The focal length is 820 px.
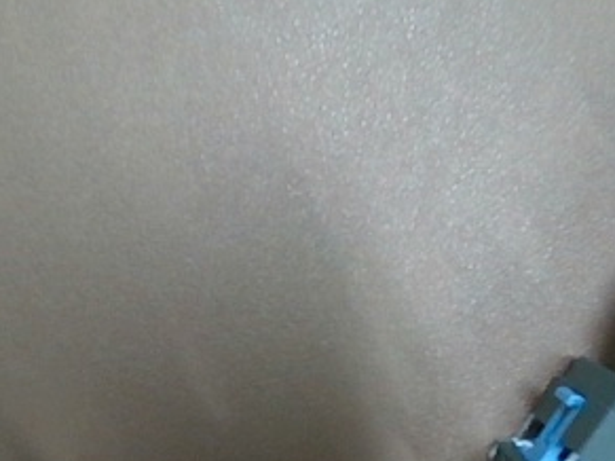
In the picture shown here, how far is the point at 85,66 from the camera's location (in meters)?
0.156

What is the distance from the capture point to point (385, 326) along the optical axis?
0.156 metres

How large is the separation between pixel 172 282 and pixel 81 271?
17 mm

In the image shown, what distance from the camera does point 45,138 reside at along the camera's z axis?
0.156 m

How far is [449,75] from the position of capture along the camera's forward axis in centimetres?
15.7

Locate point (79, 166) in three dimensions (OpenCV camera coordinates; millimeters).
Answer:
(-43, -12, 156)

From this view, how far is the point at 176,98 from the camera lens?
6.16 inches

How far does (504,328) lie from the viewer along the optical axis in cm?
15.6

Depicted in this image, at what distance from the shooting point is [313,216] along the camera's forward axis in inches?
6.15

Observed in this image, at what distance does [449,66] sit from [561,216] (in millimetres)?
35

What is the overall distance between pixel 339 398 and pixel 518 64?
0.071 metres

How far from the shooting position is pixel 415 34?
0.158 meters

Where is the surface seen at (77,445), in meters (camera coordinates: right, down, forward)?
(-0.044, 0.041, 0.154)

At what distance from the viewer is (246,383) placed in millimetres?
155

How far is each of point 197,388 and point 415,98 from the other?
68 mm

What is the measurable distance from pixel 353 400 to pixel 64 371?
5.6 centimetres

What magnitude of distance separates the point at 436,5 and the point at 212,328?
0.241 feet

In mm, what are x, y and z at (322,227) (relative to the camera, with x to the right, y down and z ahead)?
(3, 0, 156)
